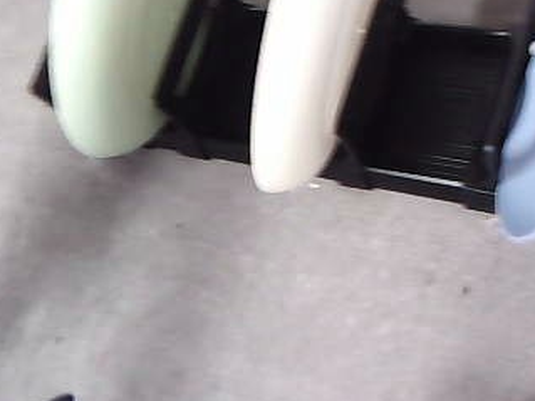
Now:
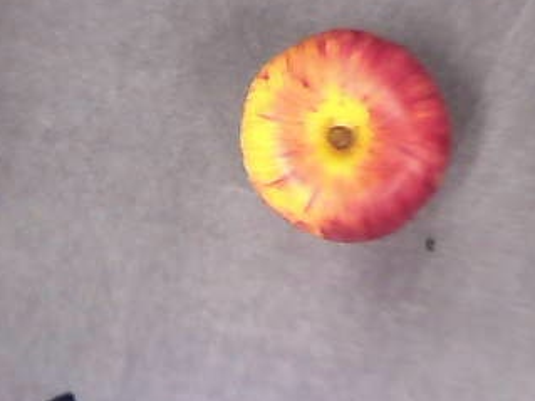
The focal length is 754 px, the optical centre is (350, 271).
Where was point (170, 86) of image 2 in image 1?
out of view
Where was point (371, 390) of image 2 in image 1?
out of view
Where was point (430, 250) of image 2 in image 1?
out of view
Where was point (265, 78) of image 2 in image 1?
out of view
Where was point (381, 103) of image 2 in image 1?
out of view
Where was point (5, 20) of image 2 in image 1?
[318, 371]
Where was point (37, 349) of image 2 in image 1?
out of view
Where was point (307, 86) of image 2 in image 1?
out of view
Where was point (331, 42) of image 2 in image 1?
out of view
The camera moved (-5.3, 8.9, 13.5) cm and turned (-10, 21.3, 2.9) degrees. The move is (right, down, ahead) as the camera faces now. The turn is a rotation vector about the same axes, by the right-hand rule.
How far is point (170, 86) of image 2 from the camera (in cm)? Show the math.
Same point in image 1: out of view, so can't triangulate
Estimated depth ≈ 30.5 cm
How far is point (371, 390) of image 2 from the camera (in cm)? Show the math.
Same point in image 1: out of view, so can't triangulate
Estimated depth ≈ 29.4 cm
